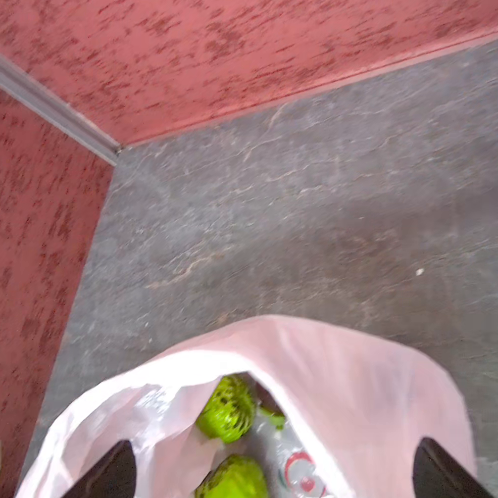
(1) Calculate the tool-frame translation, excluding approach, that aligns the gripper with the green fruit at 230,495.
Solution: Shift 4 cm to the left and 25 cm down.
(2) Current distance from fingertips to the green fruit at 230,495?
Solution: The green fruit at 230,495 is 29 cm away.
